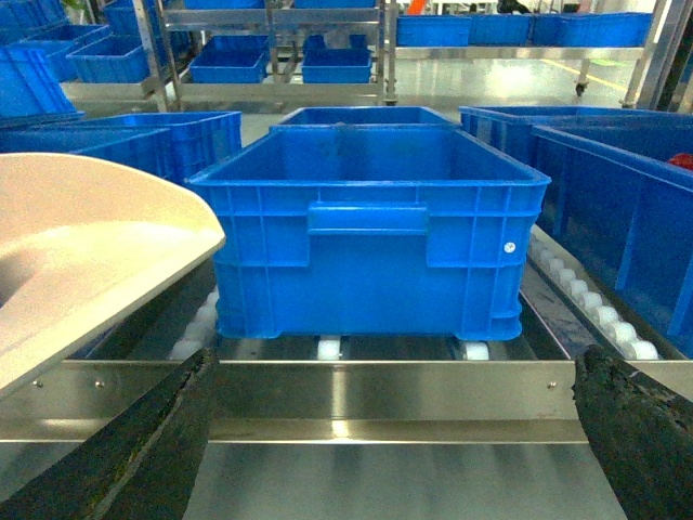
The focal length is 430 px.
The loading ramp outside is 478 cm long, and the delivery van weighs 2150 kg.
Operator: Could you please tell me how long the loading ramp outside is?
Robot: 478 cm
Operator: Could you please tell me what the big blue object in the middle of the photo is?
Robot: A plastic crate
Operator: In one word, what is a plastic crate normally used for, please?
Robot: Storage
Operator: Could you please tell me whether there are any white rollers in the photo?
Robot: Yes, there are.
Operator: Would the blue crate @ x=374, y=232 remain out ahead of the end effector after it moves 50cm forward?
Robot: no
